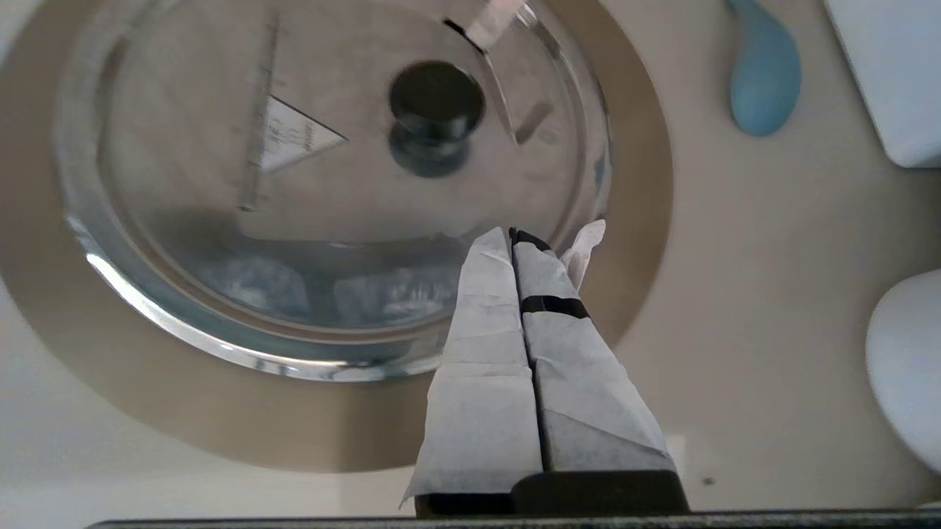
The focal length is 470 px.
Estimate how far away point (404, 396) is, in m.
0.19
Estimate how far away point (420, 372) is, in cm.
19.0
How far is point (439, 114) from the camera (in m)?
0.20
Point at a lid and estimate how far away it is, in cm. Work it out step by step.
Position in the image: (331, 183)
Endpoints: (62, 191), (609, 191)
Apparent span = 609 − 62 = 547 px
True span ≈ 23.5 cm
Distance = focal length × true span ÷ apparent span = 470 × 23.5 ÷ 547 = 20.2 cm
